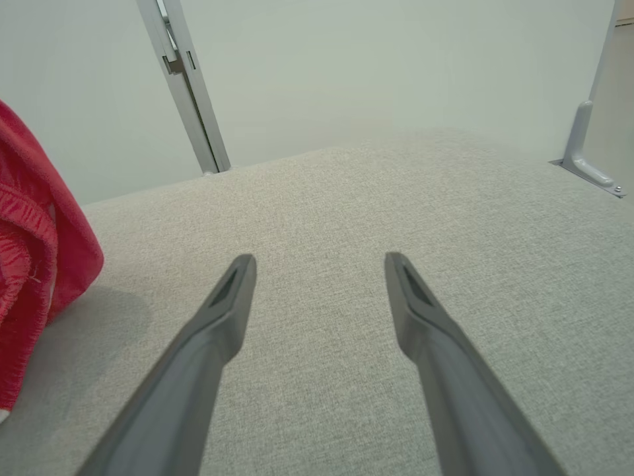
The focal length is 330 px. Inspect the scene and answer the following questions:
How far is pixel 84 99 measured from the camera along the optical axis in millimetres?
673

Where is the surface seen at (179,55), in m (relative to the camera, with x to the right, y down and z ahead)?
(-0.290, -0.385, 0.671)

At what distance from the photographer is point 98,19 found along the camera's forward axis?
604 mm

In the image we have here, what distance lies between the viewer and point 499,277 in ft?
0.794

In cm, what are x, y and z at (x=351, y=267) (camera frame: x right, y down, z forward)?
(2.8, 2.4, 26.4)

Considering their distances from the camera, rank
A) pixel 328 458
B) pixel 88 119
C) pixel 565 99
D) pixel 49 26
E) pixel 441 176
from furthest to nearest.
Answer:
pixel 565 99
pixel 88 119
pixel 49 26
pixel 441 176
pixel 328 458

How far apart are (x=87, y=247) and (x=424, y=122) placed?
0.819 metres

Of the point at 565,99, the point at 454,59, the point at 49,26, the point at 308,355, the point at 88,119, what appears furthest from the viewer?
the point at 565,99

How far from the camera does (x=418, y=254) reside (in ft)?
0.877

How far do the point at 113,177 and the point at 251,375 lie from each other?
768mm

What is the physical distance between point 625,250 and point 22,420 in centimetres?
44.3

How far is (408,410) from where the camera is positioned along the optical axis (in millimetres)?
181

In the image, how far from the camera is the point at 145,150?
2.488 ft

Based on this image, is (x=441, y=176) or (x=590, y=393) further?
(x=441, y=176)

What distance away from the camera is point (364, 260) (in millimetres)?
269

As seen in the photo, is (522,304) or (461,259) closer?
(522,304)

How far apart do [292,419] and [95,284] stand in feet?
0.720

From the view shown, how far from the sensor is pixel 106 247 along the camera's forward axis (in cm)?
33.1

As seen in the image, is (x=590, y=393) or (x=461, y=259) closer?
(x=590, y=393)

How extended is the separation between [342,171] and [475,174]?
0.151 meters

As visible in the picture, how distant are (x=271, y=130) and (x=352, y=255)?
0.600 meters

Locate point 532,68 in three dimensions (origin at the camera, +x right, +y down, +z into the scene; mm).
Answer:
(540, -424, 812)

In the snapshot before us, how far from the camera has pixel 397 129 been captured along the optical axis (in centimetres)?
84.4
